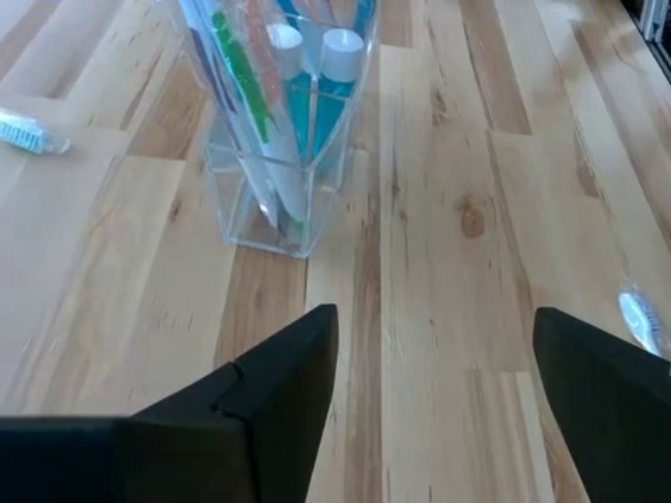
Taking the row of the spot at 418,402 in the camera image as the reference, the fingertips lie above it.
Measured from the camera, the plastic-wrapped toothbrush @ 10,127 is 27.5 centimetres away.
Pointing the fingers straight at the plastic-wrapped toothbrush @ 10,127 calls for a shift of 24.9 centimetres to the left and 3.5 centimetres up.
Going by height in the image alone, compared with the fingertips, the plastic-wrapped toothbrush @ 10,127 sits higher.
